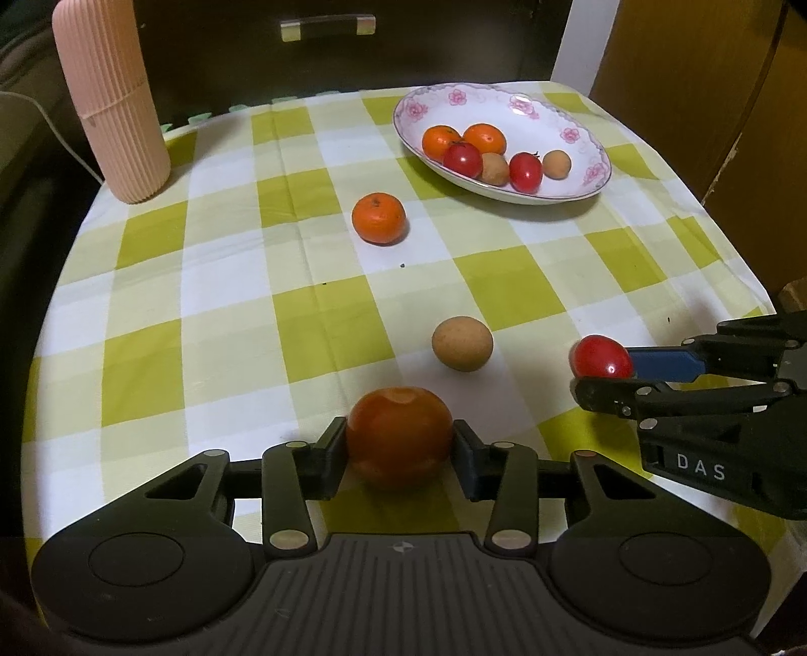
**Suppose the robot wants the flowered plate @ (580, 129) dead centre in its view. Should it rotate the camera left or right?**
right

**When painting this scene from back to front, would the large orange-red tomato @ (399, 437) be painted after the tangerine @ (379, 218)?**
yes

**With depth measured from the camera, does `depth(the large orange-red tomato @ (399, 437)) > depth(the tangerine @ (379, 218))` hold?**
no

